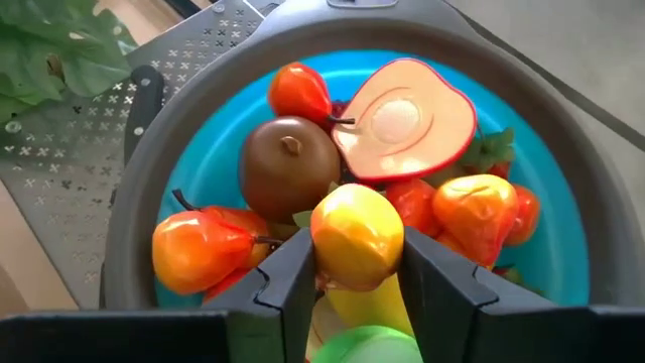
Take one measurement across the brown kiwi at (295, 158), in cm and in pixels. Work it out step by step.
Real size ~ 4.7 cm
Opposite edges: (249, 207), (323, 130)
Size in the image = sqrt((323 - 249)**2 + (207 - 130)**2) = 107 px
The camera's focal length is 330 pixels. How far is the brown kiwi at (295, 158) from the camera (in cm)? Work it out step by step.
Depth = focal length * real size / size in the image = 330 * 4.7 / 107 = 14.5 cm
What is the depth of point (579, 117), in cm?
14.3
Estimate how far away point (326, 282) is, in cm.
9.9
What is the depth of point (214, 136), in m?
0.156
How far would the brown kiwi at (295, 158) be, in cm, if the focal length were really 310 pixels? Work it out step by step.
Depth = focal length * real size / size in the image = 310 * 4.7 / 107 = 13.6 cm
